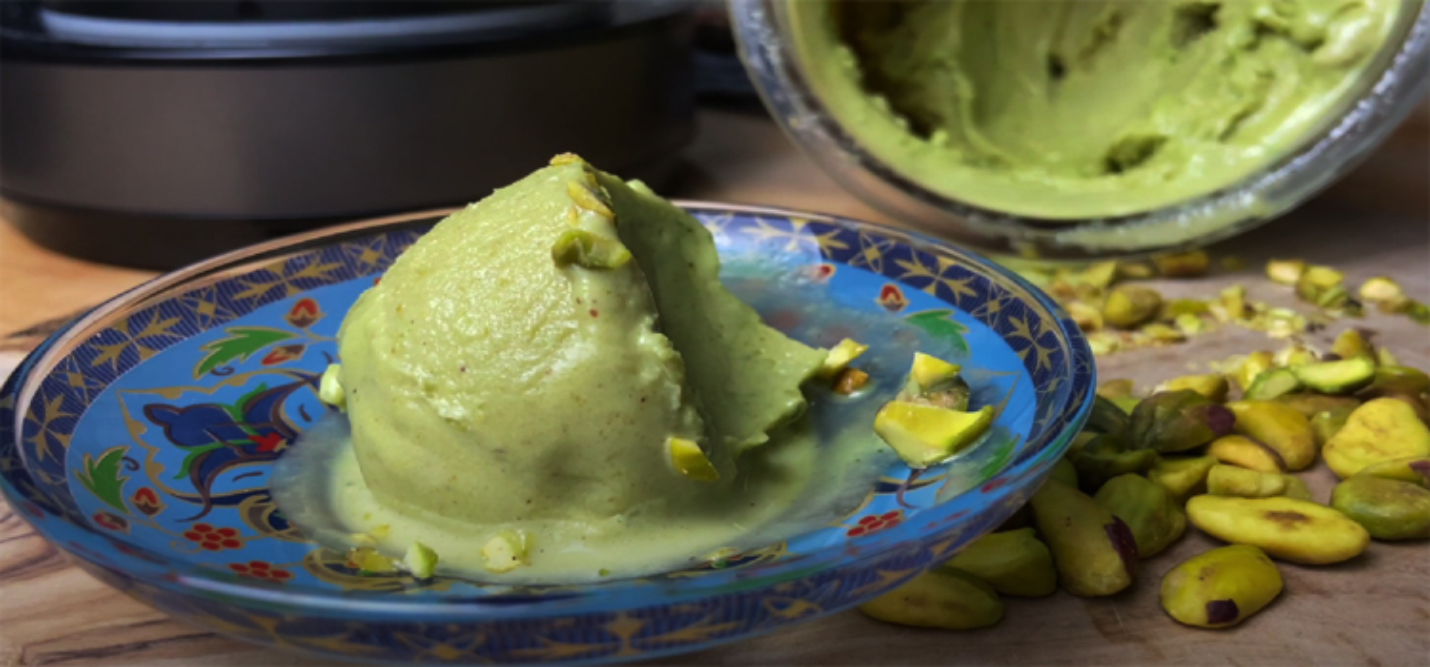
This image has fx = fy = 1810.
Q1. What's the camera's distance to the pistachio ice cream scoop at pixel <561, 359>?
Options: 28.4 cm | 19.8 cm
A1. 19.8 cm

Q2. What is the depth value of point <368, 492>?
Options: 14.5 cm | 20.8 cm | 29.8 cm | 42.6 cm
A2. 20.8 cm

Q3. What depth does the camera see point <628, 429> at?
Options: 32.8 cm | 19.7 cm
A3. 19.7 cm

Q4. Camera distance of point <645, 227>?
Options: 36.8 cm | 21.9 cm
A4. 21.9 cm

